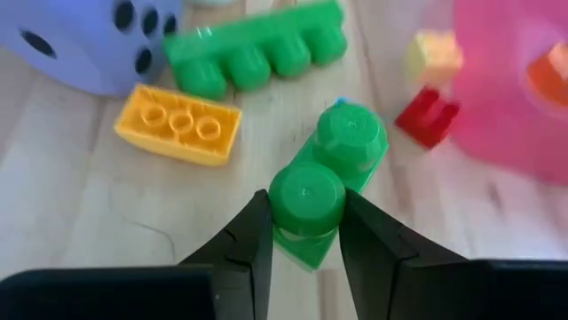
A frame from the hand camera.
Query: How long is the yellow brick @ (177, 124) at its longest point? Give it in millimeters. A rough figure will do. Just the number.
Result: 65
Query: how far between the small green two-stud brick @ (328, 178) and the yellow brick @ (177, 124)
Give it in millimeters. A rough figure will do. Just the number.
Result: 103
Query: Give your best guess for how wide the yellow brick @ (177, 124) is. Give it in millimeters. A rough figure will do. Just the number.
Result: 37
Query: Need depth of the small green two-stud brick @ (328, 178) from the camera. Give it in millimeters. A rough figure will do. Just the number.
Result: 97
